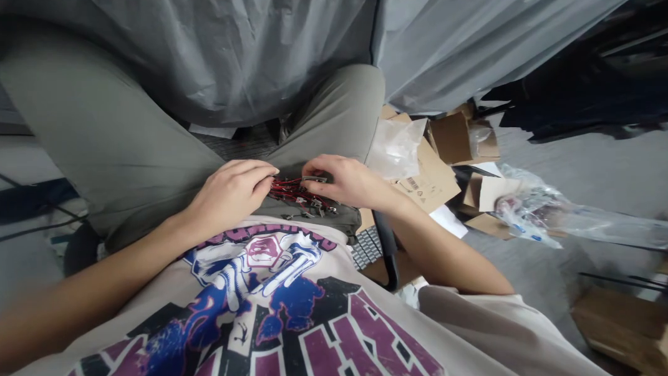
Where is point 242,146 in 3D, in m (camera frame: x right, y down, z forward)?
(-0.402, -0.239, 0.790)

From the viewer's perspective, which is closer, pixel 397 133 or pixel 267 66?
pixel 267 66

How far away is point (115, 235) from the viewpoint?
0.807 ft

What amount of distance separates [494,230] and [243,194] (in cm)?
163.1

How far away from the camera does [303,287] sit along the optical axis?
0.742 ft

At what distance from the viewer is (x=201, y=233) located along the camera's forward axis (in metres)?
0.206

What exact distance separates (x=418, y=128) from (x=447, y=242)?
596 millimetres

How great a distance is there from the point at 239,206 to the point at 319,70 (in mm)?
430

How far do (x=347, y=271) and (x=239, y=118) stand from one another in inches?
21.26

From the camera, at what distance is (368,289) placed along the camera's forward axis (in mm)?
269

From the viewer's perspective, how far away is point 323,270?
0.923 feet

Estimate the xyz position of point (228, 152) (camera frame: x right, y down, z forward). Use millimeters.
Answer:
(-451, -199, 765)

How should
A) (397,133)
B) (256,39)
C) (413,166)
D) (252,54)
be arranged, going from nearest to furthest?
(256,39) < (252,54) < (397,133) < (413,166)

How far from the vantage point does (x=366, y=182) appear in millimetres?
259

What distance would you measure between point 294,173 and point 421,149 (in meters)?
0.709

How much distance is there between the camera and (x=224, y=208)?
0.215m

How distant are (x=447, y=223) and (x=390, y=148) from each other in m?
0.843

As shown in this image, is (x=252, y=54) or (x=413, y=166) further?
(x=413, y=166)

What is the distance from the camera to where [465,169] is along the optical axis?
4.715 ft

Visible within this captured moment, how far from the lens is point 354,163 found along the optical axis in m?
0.275

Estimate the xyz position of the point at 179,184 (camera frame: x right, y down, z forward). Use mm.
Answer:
(-247, -6, 277)

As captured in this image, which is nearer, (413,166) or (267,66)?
(267,66)

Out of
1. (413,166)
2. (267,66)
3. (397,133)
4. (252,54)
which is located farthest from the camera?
(413,166)
